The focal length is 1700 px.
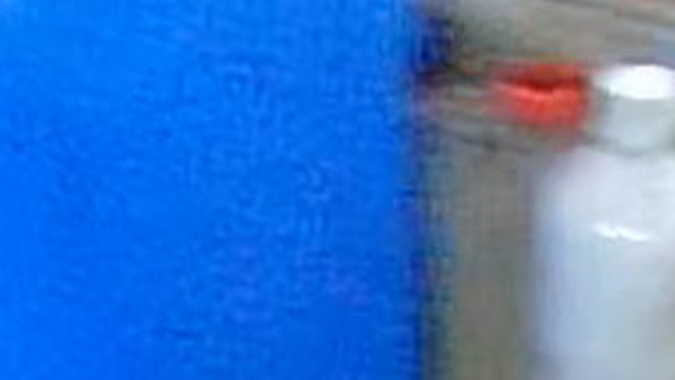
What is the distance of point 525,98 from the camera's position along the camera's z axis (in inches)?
31.11

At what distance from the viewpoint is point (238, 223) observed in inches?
28.01

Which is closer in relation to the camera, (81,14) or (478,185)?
(81,14)

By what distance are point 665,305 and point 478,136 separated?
155 mm

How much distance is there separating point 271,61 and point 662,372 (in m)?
0.205

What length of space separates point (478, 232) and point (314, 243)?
0.114m

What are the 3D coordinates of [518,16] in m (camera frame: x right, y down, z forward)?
(0.083, -0.079, 0.781)

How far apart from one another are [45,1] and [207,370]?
17.3 cm

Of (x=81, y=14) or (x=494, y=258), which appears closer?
(x=81, y=14)

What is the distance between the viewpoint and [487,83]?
794 mm

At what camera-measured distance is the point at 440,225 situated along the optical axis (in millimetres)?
806

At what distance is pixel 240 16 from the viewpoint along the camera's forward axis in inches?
27.12

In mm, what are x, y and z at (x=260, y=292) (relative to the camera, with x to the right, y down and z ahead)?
(-33, 44, 722)

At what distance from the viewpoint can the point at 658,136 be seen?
2.163 ft

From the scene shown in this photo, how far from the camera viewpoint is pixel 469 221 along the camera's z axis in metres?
0.812

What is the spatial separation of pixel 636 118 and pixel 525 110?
136 millimetres

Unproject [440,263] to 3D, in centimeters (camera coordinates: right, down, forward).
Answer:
(4.9, 3.5, 80.7)

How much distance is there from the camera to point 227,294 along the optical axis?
28.16 inches

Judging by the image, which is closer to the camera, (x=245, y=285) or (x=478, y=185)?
(x=245, y=285)

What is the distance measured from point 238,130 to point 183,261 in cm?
5.9

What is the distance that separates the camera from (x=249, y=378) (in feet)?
2.385
